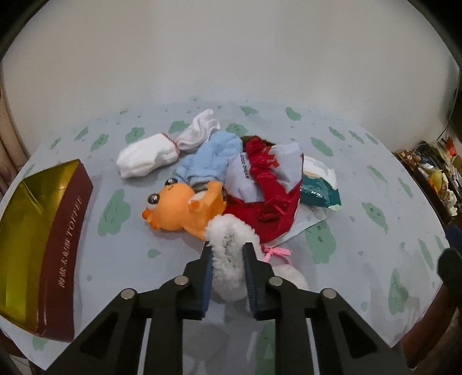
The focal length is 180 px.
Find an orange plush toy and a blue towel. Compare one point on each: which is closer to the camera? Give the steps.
Orange plush toy: at (175, 208), depth ~ 15.1 cm
Blue towel: at (202, 167), depth ~ 20.5 cm
Comparison: 15.1 < 20.5
Closer: orange plush toy
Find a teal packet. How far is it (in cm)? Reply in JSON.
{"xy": [318, 189], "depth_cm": 18.2}
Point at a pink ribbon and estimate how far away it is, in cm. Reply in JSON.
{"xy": [281, 253], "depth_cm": 16.4}
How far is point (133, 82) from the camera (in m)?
0.358
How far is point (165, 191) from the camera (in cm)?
16.0
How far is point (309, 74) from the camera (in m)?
0.387
